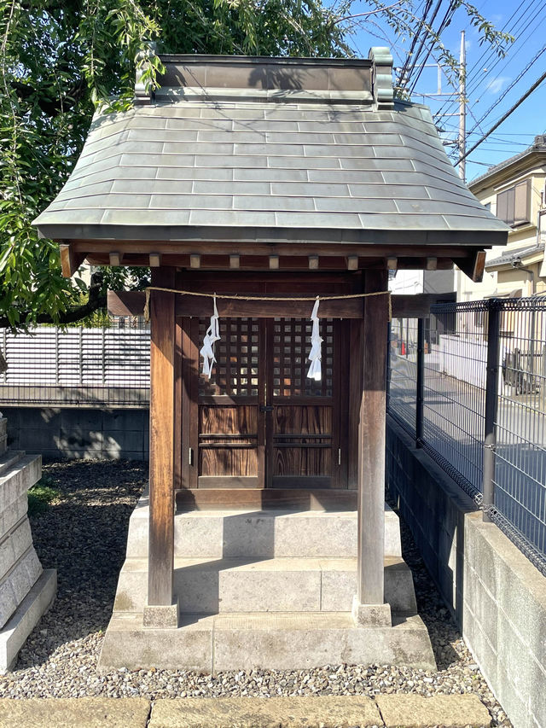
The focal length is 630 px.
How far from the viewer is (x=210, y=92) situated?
5.91m

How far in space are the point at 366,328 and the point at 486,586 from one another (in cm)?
226

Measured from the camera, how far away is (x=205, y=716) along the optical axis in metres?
4.44

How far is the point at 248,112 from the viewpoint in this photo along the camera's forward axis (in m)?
5.76

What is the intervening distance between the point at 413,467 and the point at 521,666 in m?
4.22

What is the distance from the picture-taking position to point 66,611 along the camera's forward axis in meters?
6.23

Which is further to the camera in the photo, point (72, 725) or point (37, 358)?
point (37, 358)

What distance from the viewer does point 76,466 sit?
12.4 m

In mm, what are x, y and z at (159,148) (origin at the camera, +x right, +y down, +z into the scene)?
(-944, -1795, 5273)

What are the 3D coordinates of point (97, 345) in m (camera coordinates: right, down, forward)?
(-3.78, -0.40, 13.61)

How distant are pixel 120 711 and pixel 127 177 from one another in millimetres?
3938

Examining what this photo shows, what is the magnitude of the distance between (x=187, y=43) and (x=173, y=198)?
466 centimetres

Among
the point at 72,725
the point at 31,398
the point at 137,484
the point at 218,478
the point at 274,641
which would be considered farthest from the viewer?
the point at 31,398

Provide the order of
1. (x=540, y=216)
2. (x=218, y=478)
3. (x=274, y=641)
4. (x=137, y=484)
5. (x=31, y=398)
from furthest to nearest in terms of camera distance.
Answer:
(x=540, y=216)
(x=31, y=398)
(x=137, y=484)
(x=218, y=478)
(x=274, y=641)

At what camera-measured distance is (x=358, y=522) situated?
5363 millimetres

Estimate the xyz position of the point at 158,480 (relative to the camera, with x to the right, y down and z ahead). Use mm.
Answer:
(-937, 955, 5160)

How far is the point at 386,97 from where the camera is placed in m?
5.88

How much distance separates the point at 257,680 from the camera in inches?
197

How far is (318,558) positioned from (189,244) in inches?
125

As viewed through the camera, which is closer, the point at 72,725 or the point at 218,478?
the point at 72,725

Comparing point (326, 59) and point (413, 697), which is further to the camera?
point (326, 59)

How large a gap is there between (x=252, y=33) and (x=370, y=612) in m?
6.10

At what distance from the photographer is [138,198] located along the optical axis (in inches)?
184
